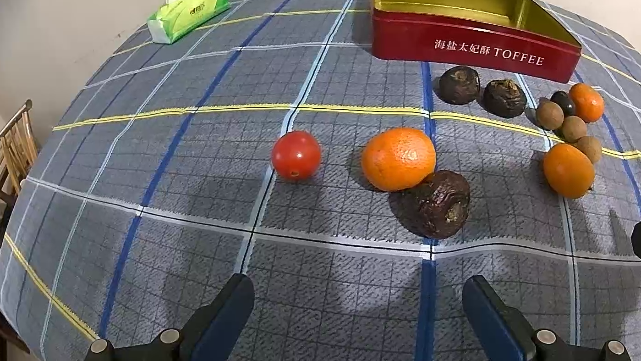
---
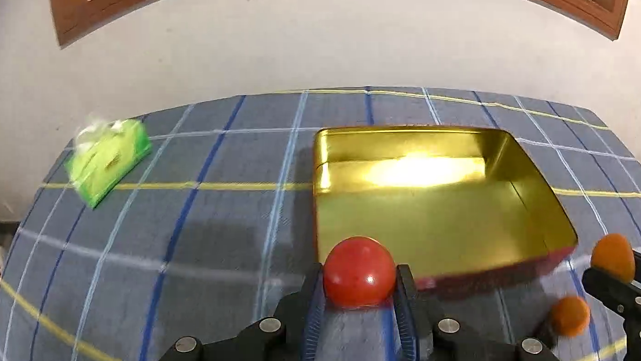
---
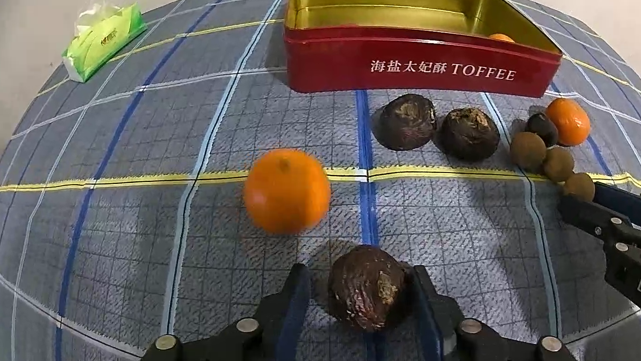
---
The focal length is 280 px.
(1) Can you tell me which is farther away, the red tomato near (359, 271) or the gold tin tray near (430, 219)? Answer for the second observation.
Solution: Probably the gold tin tray.
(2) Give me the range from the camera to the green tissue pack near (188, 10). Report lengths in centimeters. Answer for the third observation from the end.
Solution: Roughly 31.7 centimetres.
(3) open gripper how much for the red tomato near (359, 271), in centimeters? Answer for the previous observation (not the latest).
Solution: 2.9 centimetres
